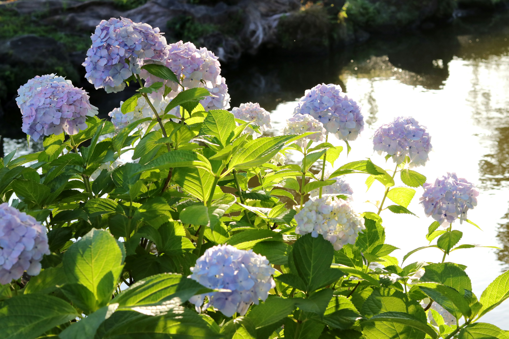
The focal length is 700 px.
> Need to know if the thin flower stem at (x=323, y=168) is further from the camera than the surface at (x=437, y=276).
yes
> I want to know how far the surface at (x=134, y=40) is from the camera. Answer in m. Number only.
1.39
> How far apart are the thin flower stem at (x=323, y=168) and the surface at (x=134, y=40) in real space, point to point in m? Number only.
0.47
